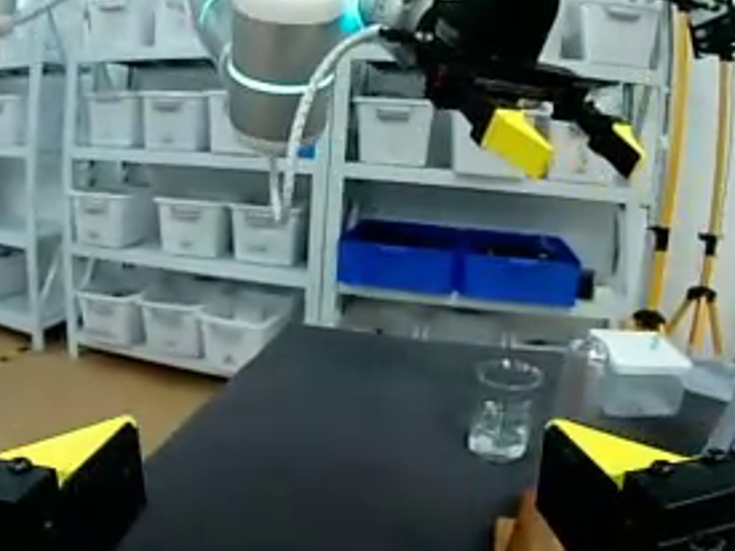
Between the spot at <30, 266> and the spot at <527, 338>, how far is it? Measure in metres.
2.24 m
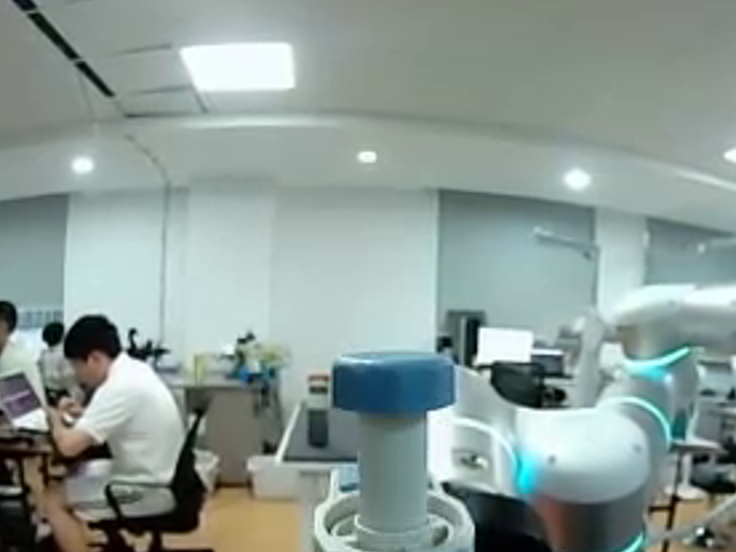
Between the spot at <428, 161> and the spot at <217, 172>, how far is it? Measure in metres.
1.85 m
